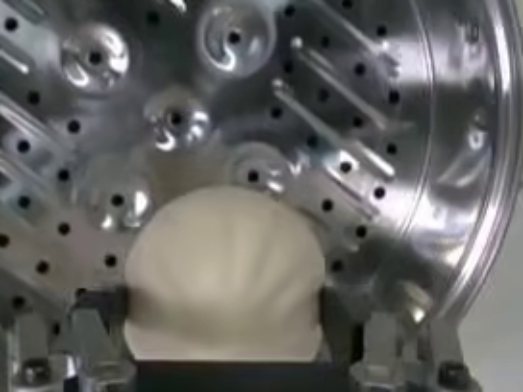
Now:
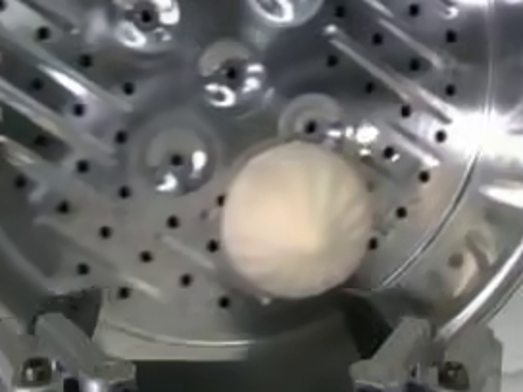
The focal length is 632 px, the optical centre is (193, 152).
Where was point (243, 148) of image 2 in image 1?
[184, 192]
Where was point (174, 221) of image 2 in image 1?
[111, 260]
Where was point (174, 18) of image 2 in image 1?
[123, 62]
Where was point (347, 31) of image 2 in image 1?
[293, 86]
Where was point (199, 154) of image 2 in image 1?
[140, 195]
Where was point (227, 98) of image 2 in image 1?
[169, 142]
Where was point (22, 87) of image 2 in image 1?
out of view
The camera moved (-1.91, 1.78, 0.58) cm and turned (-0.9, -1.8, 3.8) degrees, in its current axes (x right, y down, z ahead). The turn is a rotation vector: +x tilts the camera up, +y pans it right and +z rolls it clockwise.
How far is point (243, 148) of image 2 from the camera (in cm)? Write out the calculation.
In image 1: (184, 192)
Lens distortion: small
With the camera's turn undone = (184, 192) rotated by (0.9, 1.8, -3.8) degrees = (206, 182)
Disparity in x = 206 - 243 = -37 px
Pixels from centre = 206 - 193 = 13 px
Depth = (focal length * move right - pixels from centre * move ahead) / disparity = (632 * (-1.91) - 13 * 0.58) / (-37) = (-1207.12 - 7.54) / (-37) = -1214.66 / (-37) = 32.8 cm
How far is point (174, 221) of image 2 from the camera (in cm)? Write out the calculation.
In image 1: (111, 260)
Lens distortion: small
With the camera's turn undone = (111, 260) rotated by (0.9, 1.8, -3.8) degrees = (138, 254)
Disparity in x = 138 - 174 = -36 px
Pixels from centre = 138 - 193 = -55 px
Depth = (focal length * move right - pixels from centre * move ahead) / disparity = (632 * (-1.91) - (-55) * 0.58) / (-36) = (-1207.12 - (-31.9)) / (-36) = -1175.22 / (-36) = 32.6 cm
